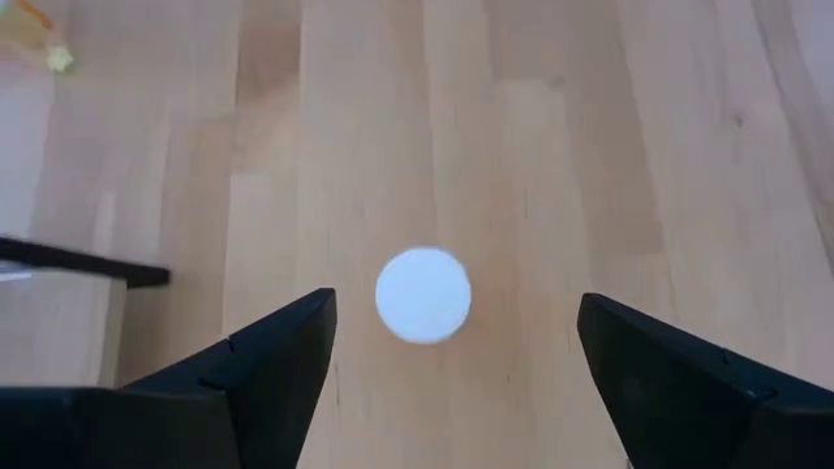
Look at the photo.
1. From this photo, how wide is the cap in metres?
0.044m or so.
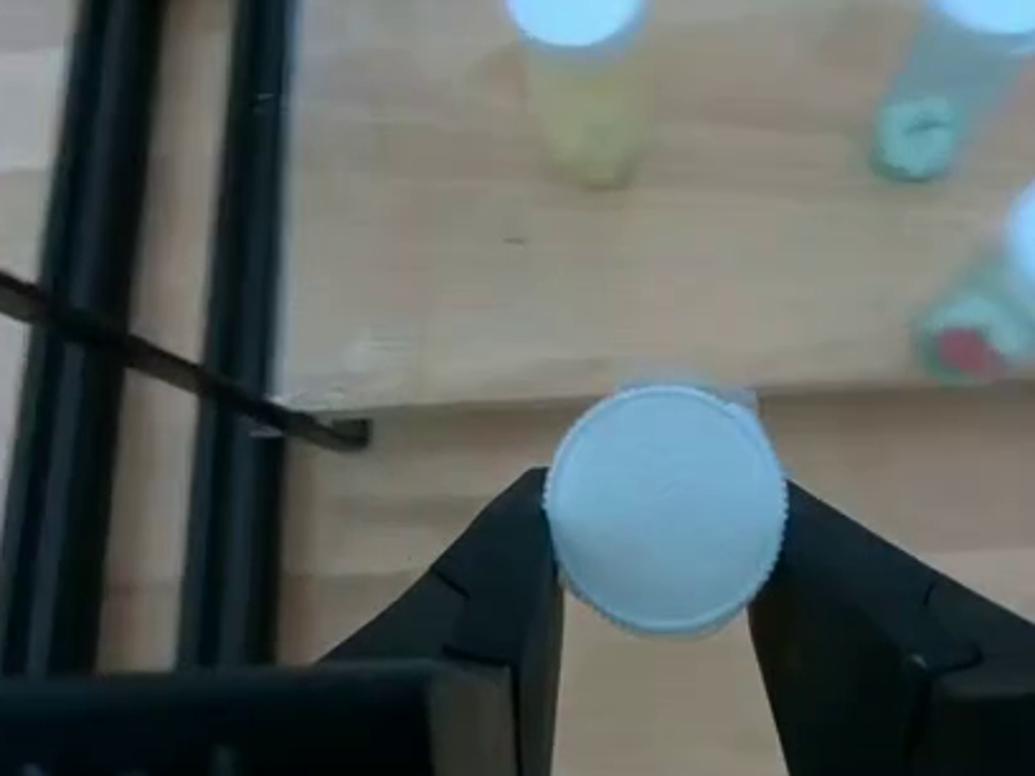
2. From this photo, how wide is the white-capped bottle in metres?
0.026m or so.
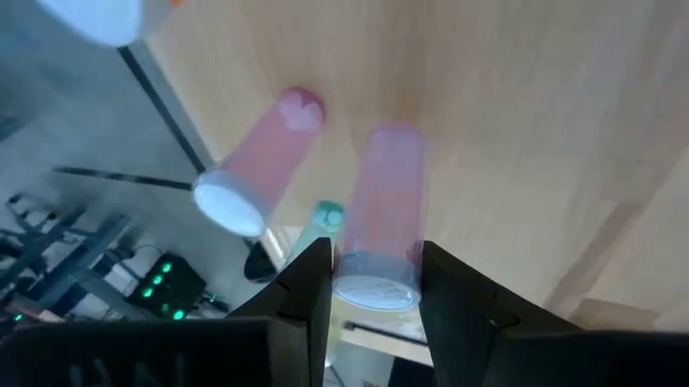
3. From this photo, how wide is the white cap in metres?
0.022m or so.
